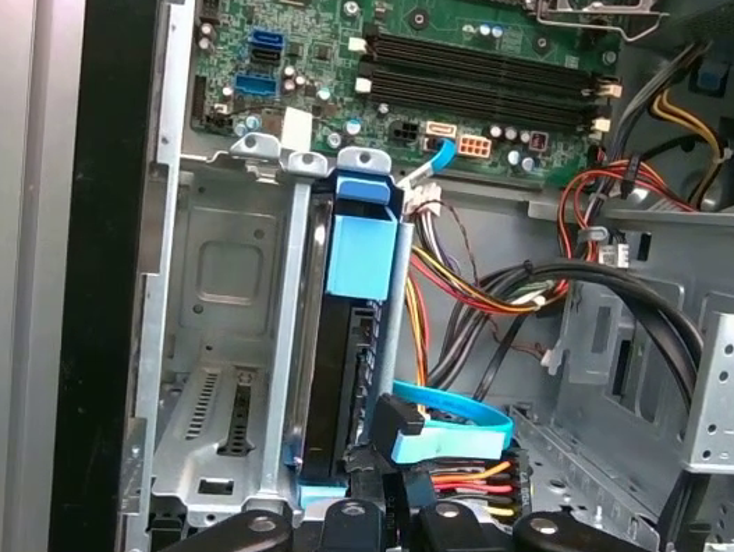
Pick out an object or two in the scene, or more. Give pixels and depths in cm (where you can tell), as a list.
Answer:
- flat blue cable (457, 427)
- motherboard (463, 38): 31.8 cm

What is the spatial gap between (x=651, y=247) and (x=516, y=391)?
12.9 cm

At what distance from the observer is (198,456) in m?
0.214

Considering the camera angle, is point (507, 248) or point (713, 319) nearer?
point (713, 319)

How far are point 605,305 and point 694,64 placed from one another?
0.157m

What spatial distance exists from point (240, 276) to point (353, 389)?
0.161 m

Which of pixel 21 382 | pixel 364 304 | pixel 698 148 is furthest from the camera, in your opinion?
pixel 698 148

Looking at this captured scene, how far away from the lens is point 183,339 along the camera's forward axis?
0.328 metres

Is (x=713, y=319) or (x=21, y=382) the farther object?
(x=21, y=382)

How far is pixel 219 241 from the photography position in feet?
1.071

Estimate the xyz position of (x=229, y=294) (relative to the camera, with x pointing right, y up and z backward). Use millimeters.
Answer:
(-84, -11, -332)

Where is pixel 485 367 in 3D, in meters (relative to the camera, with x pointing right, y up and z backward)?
(0.076, -0.059, -0.359)

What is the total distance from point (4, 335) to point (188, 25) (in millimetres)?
250

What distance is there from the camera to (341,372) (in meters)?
0.191

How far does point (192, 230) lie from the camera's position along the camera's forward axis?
32.2 centimetres

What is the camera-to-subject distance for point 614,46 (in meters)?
0.333

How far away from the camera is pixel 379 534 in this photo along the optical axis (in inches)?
4.13

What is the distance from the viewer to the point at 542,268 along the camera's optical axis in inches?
11.65
